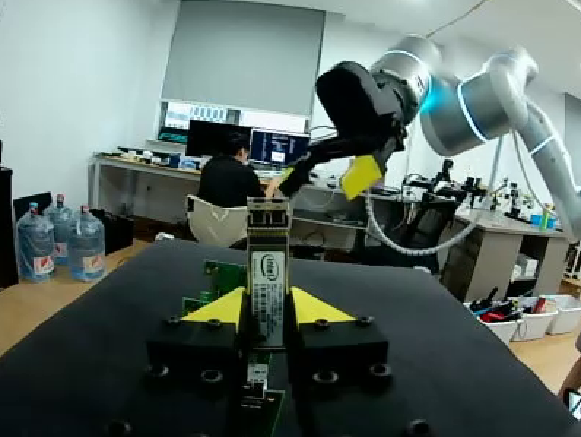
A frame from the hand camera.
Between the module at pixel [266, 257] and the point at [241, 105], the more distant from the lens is the point at [241, 105].
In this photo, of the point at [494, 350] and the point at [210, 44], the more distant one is the point at [210, 44].
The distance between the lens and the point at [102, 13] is six feet.
